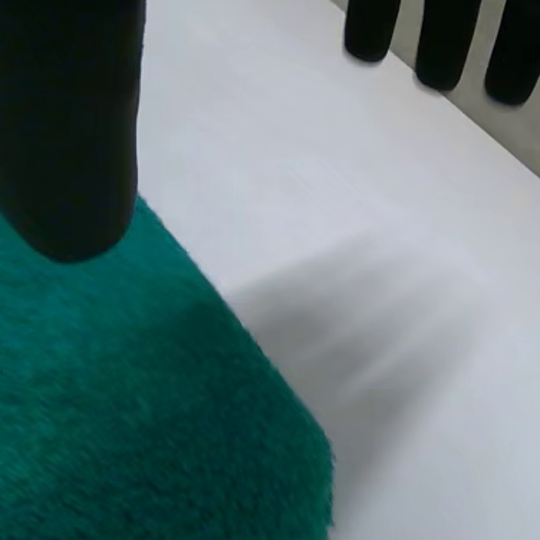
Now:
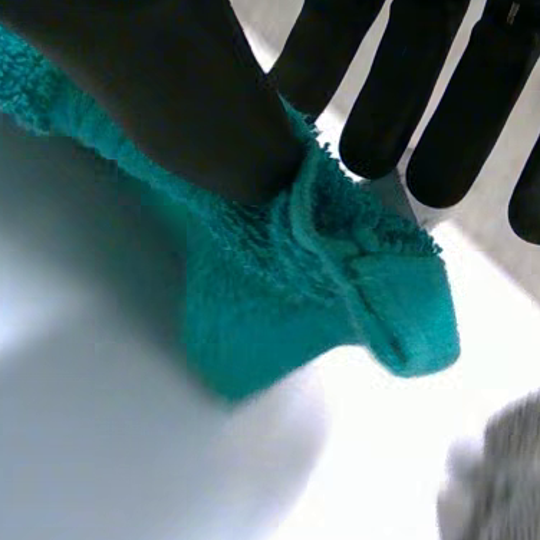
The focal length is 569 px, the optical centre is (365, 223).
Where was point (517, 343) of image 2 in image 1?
out of view
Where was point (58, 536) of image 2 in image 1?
out of view
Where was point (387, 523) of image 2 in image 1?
out of view
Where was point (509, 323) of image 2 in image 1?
out of view
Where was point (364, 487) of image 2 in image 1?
out of view
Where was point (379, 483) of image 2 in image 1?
out of view
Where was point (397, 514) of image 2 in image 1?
out of view
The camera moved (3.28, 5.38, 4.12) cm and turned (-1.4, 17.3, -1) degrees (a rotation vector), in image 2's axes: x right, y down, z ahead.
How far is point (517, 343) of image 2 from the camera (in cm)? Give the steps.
Match in image 1: out of view, so can't triangulate
Estimated depth ≈ 45.4 cm
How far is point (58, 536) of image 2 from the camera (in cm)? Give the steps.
Match in image 1: out of view, so can't triangulate
Estimated depth ≈ 14.3 cm
